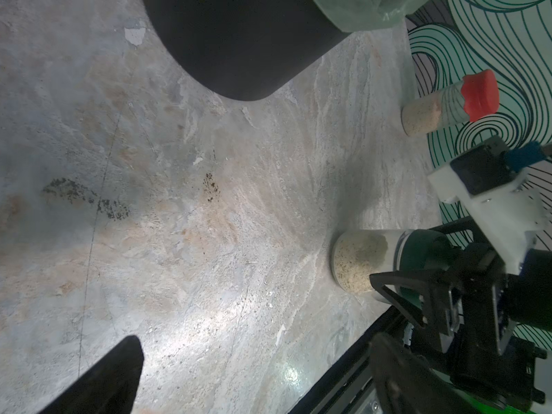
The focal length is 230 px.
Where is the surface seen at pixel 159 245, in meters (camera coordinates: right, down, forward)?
(-0.106, 0.033, 0.201)

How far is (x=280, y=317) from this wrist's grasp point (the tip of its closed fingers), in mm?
195

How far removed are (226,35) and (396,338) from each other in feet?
1.480

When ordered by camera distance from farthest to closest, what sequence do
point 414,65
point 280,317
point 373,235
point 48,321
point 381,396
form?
point 414,65 → point 373,235 → point 280,317 → point 48,321 → point 381,396

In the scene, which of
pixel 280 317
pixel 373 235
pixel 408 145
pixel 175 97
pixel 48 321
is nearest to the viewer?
pixel 48 321

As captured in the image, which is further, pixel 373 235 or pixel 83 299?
pixel 373 235

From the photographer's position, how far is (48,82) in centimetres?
16.1

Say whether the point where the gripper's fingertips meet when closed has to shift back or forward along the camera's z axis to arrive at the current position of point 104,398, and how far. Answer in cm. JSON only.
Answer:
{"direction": "back", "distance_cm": 3.0}

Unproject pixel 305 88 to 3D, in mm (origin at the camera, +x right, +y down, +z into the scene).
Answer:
(38, -152, 327)

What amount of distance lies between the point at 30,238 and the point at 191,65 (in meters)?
0.186

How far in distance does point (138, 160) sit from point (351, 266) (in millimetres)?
269

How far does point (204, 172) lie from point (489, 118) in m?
0.625

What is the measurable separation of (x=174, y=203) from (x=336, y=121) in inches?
10.57

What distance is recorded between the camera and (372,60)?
43.8 centimetres

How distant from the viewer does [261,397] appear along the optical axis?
0.252 m

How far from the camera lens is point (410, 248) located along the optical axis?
265mm

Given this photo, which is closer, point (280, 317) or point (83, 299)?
point (83, 299)

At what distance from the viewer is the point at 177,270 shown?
208mm

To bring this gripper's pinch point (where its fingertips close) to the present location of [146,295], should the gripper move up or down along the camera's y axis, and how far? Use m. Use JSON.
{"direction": "down", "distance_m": 0.020}

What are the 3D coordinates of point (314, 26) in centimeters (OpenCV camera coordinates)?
(2.5, -11.5, 16.3)

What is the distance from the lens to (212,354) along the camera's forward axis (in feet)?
0.729

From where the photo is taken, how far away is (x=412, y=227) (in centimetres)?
48.8

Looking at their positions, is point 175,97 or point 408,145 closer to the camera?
point 175,97

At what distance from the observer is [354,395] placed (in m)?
0.329

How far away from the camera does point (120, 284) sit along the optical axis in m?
0.180

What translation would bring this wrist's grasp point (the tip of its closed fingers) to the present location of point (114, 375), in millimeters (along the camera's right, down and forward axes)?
(-44, -1, -25)

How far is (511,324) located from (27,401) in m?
0.369
